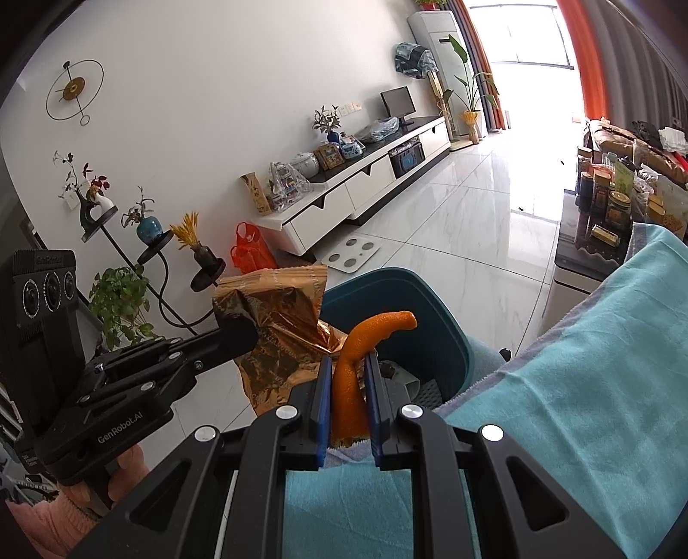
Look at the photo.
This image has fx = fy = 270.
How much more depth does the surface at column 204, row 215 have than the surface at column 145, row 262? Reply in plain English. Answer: Close to 0.328 m.
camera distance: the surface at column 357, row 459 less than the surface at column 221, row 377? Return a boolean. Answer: True
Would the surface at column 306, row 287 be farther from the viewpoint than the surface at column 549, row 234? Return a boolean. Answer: False
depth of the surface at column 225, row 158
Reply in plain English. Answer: I'd estimate 1.326 m.
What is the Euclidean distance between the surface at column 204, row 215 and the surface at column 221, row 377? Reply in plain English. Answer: They're about 0.941 m apart.
